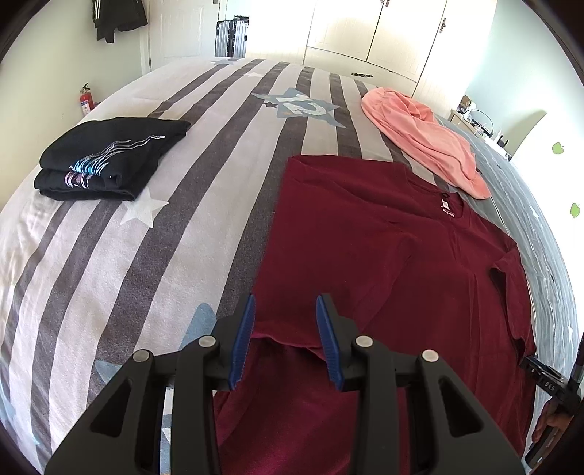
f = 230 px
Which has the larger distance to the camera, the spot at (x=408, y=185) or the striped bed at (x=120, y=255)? The spot at (x=408, y=185)
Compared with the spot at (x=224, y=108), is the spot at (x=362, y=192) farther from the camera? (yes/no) No
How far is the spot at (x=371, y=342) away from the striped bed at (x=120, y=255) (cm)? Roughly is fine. 24 centimeters
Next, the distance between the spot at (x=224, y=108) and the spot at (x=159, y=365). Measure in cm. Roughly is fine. 46 centimeters
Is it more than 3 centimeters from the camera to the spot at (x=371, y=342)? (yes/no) Yes
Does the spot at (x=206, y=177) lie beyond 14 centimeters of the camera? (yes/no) Yes
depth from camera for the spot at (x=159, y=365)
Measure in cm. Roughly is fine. 6 centimeters
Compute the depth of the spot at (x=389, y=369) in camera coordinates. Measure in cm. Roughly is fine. 6 centimeters
